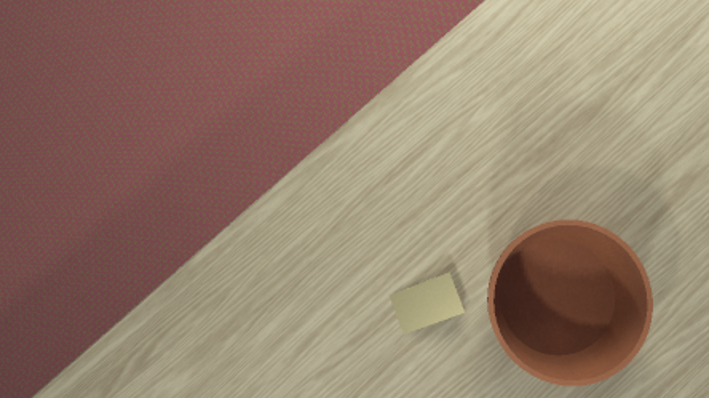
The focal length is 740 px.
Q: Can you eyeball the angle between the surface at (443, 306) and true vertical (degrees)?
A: 75
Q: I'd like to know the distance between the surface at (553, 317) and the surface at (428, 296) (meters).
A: 0.125
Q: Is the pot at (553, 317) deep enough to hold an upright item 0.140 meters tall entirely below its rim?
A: no
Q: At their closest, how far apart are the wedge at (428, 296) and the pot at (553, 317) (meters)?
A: 0.026
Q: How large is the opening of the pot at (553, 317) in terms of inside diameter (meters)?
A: 0.136
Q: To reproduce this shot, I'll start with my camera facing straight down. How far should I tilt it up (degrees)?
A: 8
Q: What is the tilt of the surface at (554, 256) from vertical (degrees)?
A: 90
